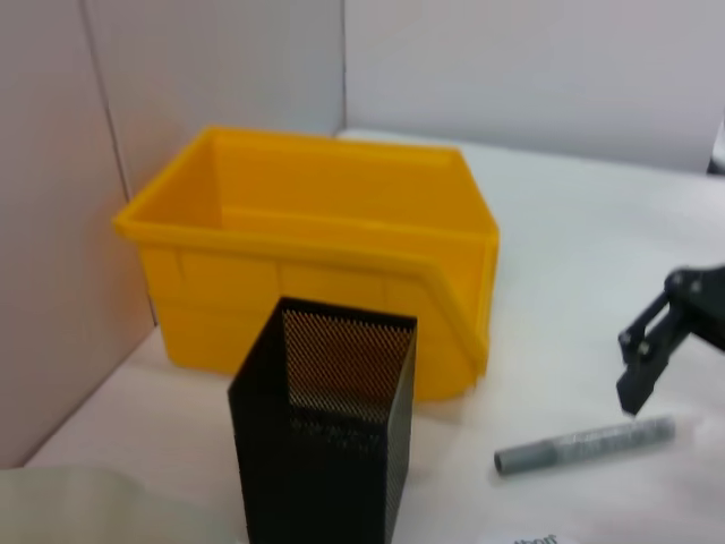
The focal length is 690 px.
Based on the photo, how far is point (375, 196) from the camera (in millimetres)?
497

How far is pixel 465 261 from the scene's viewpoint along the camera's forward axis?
0.50 meters

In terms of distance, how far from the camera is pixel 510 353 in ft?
1.61

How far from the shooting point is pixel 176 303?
17.07 inches

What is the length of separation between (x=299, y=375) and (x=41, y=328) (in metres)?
0.15

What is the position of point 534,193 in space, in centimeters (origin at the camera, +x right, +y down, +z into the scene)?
(17.6, -8.0, 67.9)

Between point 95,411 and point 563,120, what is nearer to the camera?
point 95,411

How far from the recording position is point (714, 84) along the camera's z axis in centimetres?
70.5

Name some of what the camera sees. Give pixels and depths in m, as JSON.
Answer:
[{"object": "trash can", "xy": [329, 232], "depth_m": 0.522}, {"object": "pen holder", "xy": [326, 425], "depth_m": 0.295}, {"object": "art knife", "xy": [583, 444], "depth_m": 0.406}]

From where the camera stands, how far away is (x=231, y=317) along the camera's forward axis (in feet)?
1.41

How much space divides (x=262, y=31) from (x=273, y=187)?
161 mm

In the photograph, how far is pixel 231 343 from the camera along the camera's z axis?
1.466ft

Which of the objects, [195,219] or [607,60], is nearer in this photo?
[195,219]

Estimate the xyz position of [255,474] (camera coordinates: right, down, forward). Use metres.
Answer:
(-0.046, 0.094, 0.325)

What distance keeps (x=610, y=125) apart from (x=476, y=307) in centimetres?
40.8

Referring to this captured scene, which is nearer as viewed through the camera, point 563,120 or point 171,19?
point 171,19

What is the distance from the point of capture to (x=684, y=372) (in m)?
0.47

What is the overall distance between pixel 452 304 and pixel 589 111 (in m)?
0.46
